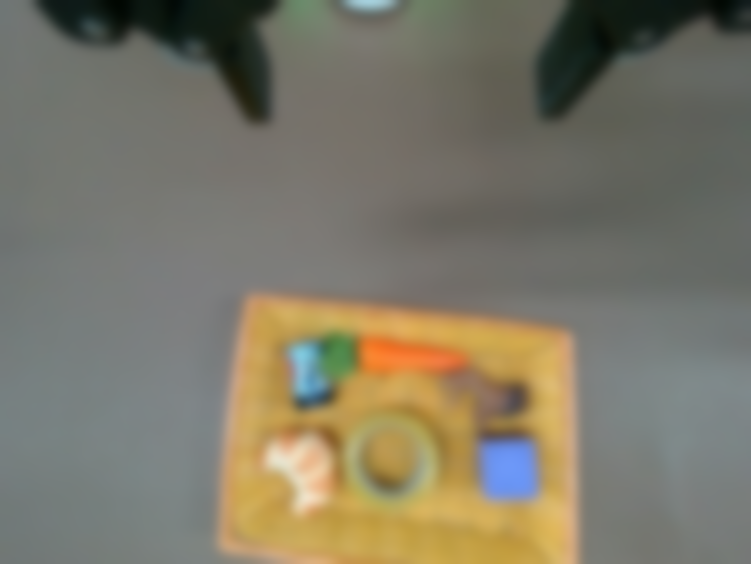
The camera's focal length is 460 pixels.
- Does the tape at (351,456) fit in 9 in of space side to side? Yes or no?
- Yes.
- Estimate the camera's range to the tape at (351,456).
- 20.7 in.
